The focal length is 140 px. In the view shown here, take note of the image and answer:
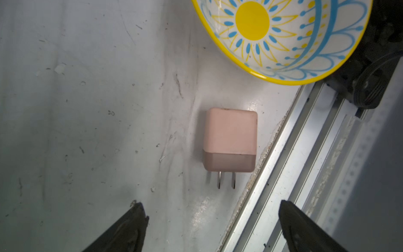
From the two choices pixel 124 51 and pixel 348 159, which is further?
pixel 348 159

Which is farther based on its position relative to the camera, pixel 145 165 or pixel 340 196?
pixel 340 196

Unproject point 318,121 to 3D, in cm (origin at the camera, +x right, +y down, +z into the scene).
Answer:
(12.1, -0.5, 14.4)

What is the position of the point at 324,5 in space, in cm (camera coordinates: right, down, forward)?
(9.7, -9.0, 11.0)

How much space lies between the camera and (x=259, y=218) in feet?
0.460

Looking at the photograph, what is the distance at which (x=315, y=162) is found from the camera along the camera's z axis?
0.146 m

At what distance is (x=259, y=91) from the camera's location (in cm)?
13.4

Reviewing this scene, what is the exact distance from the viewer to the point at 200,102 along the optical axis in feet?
0.417

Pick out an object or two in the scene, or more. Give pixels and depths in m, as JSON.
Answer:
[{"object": "pink plug", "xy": [231, 138], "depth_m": 0.103}]

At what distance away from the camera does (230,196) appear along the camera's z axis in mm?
135

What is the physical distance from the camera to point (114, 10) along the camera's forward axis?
0.116 metres

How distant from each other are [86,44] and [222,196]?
16.2cm

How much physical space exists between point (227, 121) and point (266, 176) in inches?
3.03

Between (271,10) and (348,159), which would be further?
(348,159)

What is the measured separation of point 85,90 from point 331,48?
184 mm

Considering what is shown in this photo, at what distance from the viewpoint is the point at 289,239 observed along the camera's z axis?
3.15 inches

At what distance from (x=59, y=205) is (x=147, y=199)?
0.213 feet

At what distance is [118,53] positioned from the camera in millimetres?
118
